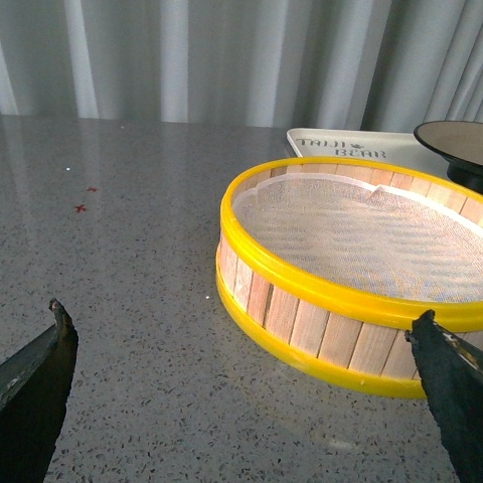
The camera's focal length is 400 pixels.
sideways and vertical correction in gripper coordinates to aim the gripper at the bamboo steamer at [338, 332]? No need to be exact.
right by 7 cm, down by 8 cm
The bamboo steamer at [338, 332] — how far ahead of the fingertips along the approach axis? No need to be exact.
approximately 9 cm
